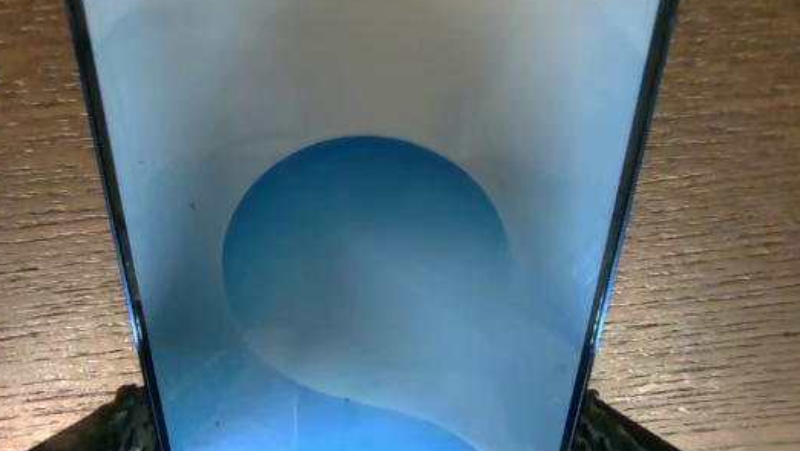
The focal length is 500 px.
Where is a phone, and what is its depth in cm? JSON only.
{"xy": [371, 120], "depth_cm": 6.6}
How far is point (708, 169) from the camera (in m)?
0.081
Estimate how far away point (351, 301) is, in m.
0.075
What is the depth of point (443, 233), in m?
0.072
